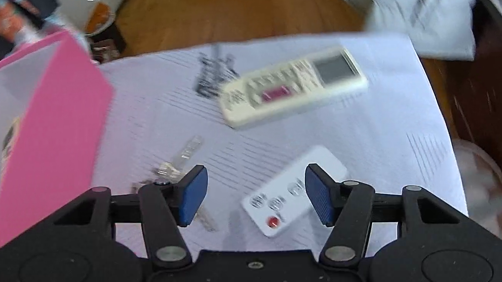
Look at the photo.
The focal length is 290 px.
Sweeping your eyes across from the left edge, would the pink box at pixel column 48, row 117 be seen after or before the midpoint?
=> before
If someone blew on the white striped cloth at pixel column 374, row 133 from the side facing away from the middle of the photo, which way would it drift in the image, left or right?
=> left
